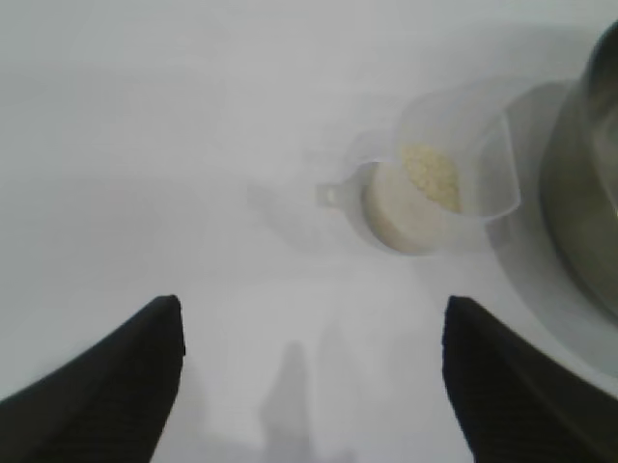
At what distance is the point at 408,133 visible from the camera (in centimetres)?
33.5

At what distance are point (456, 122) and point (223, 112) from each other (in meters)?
0.16

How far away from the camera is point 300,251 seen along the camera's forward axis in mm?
289

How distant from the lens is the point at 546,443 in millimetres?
75

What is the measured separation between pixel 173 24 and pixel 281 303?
0.645 ft

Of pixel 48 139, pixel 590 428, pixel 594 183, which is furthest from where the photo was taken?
pixel 48 139

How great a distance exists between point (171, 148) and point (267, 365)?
13.8 centimetres

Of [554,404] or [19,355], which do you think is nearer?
[554,404]

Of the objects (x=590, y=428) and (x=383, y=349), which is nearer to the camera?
(x=590, y=428)

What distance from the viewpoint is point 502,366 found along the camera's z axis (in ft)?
0.30

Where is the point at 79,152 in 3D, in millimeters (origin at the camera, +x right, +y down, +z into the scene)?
(-133, -37, 283)

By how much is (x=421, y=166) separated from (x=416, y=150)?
12mm

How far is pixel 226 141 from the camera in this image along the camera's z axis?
0.30 meters

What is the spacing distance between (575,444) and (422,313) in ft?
0.74

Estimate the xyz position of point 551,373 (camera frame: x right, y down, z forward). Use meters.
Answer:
(0.040, 0.026, 0.085)

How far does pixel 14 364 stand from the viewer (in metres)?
0.24

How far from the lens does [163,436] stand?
0.784 ft

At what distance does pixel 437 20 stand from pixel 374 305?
9.00 inches

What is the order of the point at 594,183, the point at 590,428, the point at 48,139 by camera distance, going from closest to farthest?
1. the point at 590,428
2. the point at 594,183
3. the point at 48,139

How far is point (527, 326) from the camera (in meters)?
0.30

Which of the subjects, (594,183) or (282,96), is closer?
(594,183)

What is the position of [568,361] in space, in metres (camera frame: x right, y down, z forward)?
(0.148, 0.084, 0.295)

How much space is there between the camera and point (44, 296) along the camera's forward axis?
25.2cm
